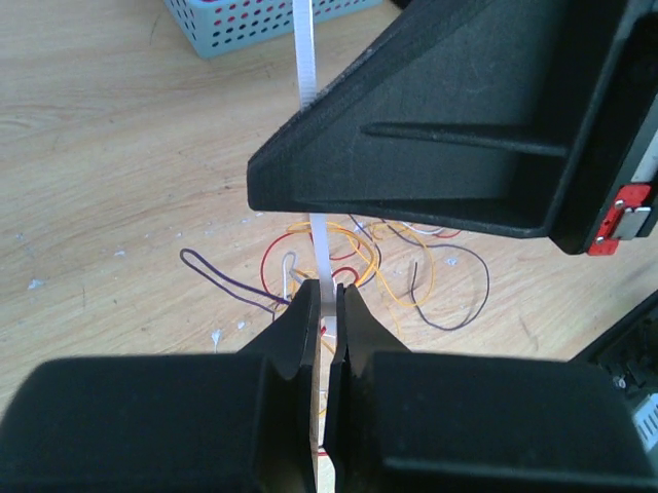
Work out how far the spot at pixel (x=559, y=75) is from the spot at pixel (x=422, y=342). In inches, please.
Around 14.0 inches.
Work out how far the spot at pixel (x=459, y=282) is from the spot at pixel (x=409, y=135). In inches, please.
Around 15.2 inches.
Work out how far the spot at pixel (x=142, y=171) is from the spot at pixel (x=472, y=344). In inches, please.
Around 15.0 inches.
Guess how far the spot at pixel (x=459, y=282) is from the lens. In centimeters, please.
45.3 centimeters, roughly.
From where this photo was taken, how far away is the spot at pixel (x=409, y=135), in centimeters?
Looks like 9.5 centimeters.
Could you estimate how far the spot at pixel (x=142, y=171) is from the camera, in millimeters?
I'd say 379 millimeters.
